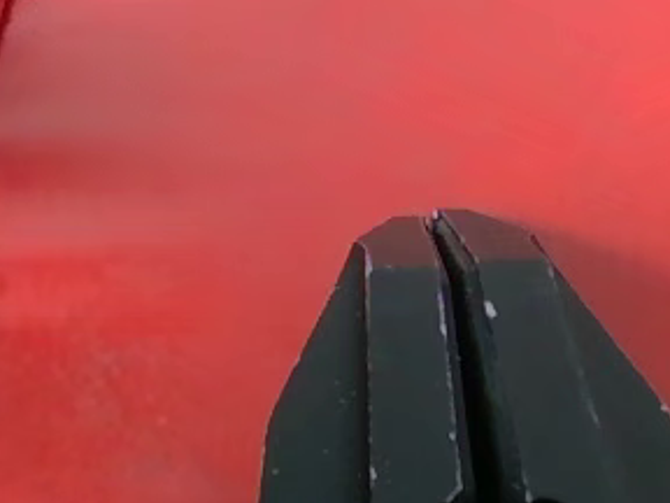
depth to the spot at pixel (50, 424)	11 cm
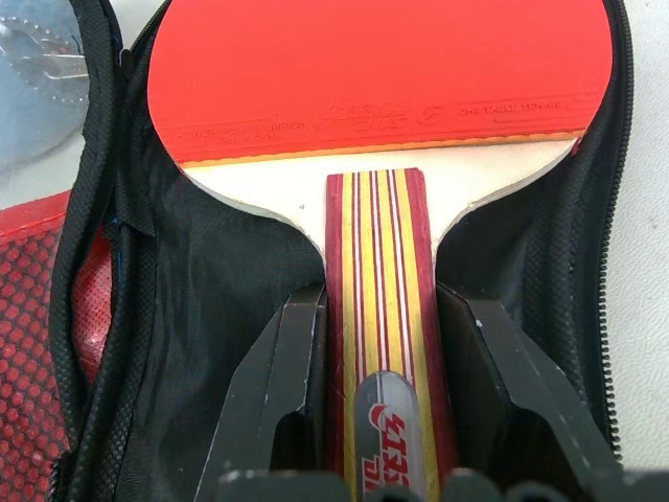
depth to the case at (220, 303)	12 cm
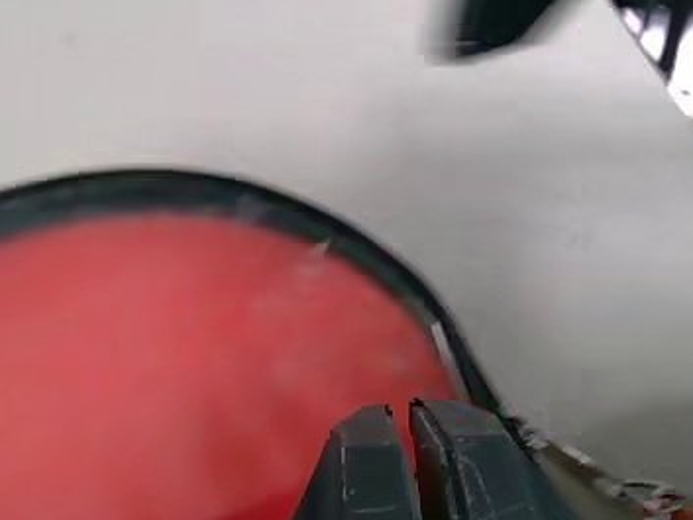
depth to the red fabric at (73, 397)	18 cm
